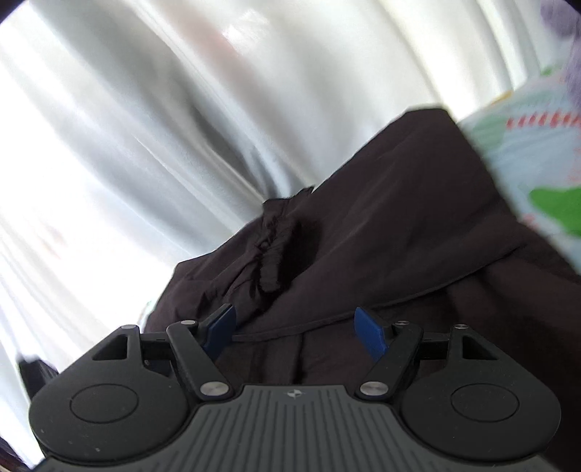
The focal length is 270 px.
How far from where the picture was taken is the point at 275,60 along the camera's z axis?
0.425m

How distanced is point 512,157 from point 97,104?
732mm

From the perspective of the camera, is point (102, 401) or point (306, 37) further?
point (306, 37)

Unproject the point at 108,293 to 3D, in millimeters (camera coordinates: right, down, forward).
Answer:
(-647, 174, 755)

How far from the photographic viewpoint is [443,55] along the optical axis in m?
0.366

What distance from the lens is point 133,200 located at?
0.556 meters

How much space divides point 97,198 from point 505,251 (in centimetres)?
79.7

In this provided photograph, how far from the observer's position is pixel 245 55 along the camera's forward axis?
16.42 inches

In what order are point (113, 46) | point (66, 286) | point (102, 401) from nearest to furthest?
point (102, 401)
point (113, 46)
point (66, 286)

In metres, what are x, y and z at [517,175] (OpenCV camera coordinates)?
(0.223, -0.068, 0.193)

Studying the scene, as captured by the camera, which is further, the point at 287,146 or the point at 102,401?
the point at 287,146

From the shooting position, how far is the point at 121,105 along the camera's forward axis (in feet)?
1.366

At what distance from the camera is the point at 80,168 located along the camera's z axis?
1.640 feet

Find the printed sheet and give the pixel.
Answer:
[537, 174]

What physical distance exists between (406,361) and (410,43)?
53.7cm

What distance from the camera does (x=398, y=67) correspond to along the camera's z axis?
1.336 ft

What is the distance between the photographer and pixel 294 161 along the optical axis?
558mm

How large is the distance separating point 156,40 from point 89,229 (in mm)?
543
